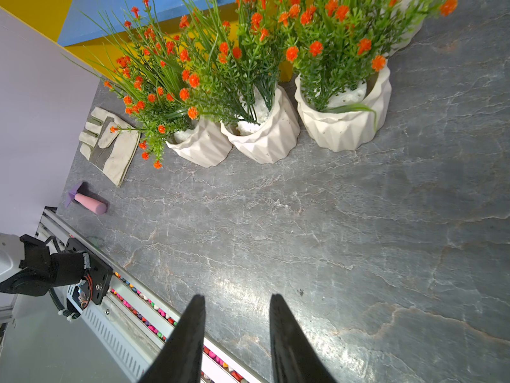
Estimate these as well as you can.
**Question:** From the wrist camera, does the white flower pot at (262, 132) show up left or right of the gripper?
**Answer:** right

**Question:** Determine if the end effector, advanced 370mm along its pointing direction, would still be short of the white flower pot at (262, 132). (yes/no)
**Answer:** no

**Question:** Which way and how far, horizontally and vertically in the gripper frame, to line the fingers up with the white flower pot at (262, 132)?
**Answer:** right 28mm, then up 31mm

